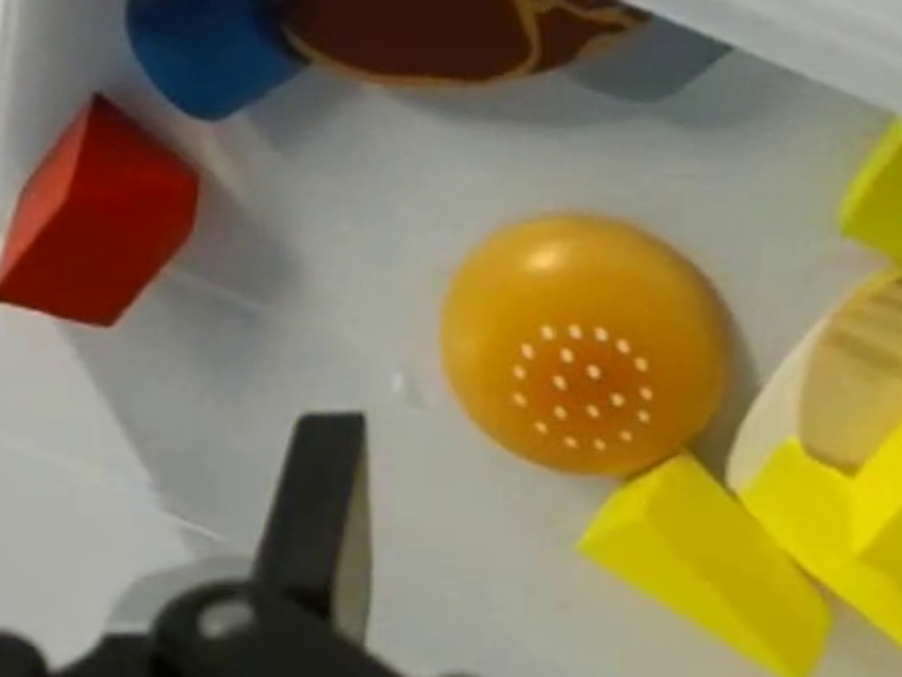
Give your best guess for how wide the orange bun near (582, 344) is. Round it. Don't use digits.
Seven centimetres.
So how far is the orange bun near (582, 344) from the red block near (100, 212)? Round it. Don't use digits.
Twelve centimetres.
